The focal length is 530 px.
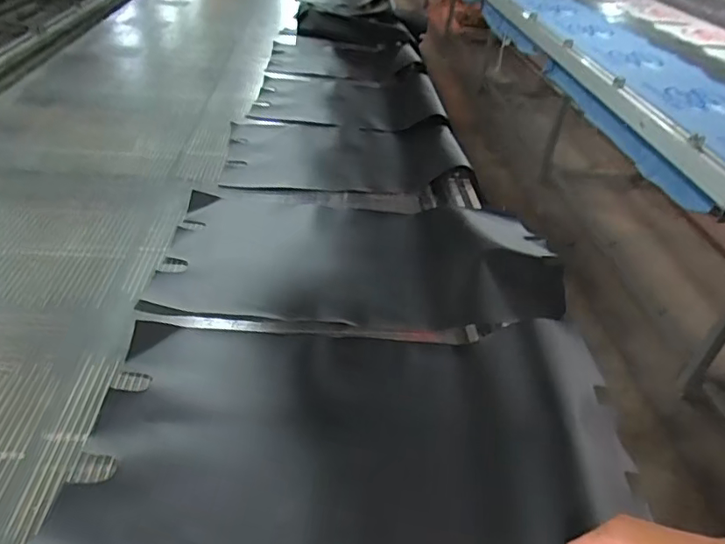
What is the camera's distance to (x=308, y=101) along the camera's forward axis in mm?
1513

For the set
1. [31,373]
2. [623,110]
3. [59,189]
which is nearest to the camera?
[31,373]

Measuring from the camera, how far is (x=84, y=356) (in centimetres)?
73.1

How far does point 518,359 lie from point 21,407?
2.167 feet

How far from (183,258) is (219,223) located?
10.5 cm

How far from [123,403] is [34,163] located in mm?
740

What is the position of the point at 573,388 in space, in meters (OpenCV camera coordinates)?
(0.288, 0.159, 0.729)

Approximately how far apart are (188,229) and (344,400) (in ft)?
1.540

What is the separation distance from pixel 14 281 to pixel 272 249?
1.333 feet

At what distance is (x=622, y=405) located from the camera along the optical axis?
1.778m

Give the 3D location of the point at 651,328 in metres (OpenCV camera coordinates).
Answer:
(1.116, 0.219, 2.055)

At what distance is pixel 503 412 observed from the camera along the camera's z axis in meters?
0.719

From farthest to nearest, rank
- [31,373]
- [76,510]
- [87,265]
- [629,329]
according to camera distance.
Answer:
[629,329] → [87,265] → [31,373] → [76,510]

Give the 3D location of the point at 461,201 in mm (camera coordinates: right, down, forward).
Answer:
(209, -148, 1123)

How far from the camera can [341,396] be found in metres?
0.725

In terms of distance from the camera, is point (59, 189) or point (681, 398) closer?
point (59, 189)

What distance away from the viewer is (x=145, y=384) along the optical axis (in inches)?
27.77

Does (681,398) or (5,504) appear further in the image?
(681,398)

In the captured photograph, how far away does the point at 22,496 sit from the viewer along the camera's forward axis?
0.582 m

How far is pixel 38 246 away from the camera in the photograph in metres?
0.923

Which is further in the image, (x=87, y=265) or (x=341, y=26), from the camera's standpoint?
(x=341, y=26)

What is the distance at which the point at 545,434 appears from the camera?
0.698 meters

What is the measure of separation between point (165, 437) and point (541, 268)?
24.34 inches
